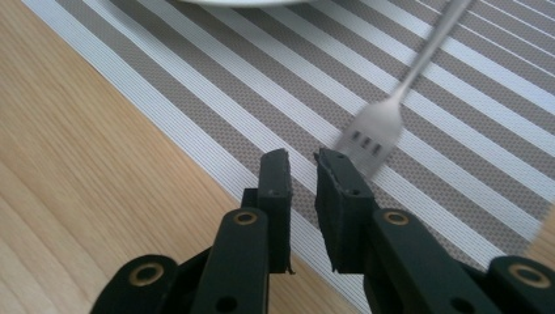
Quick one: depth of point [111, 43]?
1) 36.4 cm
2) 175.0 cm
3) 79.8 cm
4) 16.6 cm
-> 4
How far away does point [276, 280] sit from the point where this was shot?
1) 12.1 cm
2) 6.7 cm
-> 1
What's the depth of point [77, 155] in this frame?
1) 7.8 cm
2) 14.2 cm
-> 2
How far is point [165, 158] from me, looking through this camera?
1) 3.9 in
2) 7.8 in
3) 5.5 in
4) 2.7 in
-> 3
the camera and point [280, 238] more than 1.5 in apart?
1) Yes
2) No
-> 1
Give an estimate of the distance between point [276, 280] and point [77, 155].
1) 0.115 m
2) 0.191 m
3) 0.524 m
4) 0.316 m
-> 1
